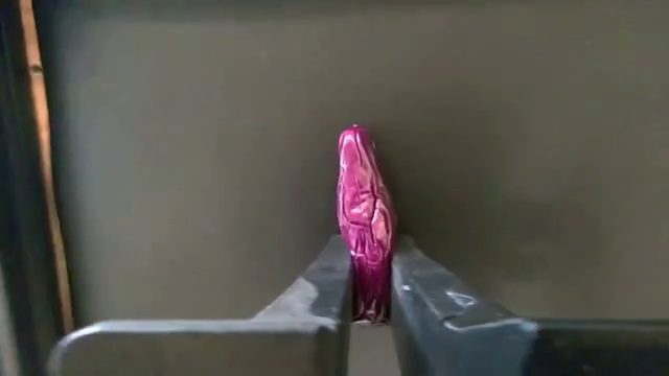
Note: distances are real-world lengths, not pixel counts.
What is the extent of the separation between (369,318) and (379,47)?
0.251 feet

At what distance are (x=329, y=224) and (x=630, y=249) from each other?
0.09 meters

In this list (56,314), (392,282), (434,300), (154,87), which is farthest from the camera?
(56,314)

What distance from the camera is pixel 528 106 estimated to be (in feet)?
0.31

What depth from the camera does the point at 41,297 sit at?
0.13 m

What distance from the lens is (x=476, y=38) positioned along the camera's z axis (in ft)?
0.30

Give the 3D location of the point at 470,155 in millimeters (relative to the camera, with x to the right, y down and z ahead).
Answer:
(39, -11, 98)

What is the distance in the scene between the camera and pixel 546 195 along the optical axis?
0.10m

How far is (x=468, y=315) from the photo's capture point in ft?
0.19

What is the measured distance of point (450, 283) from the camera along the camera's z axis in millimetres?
72

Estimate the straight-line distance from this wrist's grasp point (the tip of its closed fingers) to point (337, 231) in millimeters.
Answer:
12

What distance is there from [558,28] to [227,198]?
110 millimetres

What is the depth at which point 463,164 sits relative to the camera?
99 millimetres

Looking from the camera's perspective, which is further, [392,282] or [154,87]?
[154,87]

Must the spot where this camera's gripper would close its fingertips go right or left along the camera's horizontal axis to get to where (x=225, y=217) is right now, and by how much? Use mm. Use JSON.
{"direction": "left", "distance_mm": 49}

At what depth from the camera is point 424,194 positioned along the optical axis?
0.10 meters

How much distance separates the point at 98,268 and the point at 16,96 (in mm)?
68

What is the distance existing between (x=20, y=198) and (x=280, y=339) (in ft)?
0.47

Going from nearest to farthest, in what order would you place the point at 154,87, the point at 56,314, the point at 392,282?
the point at 392,282 → the point at 154,87 → the point at 56,314

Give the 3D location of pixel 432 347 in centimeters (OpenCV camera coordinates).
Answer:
(1.8, 3.0, 6.4)

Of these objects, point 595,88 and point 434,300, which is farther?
point 595,88

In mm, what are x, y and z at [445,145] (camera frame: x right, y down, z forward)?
(32, -14, 99)

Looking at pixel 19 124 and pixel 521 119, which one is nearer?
pixel 521 119

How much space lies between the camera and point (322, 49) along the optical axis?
0.10 metres

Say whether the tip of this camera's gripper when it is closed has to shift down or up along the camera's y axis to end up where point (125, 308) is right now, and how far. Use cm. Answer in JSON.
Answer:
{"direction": "down", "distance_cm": 2.7}

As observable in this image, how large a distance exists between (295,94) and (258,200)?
3.7 centimetres

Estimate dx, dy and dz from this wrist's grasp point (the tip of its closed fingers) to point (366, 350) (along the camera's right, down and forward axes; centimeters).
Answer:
(0.0, 3.5, 0.6)
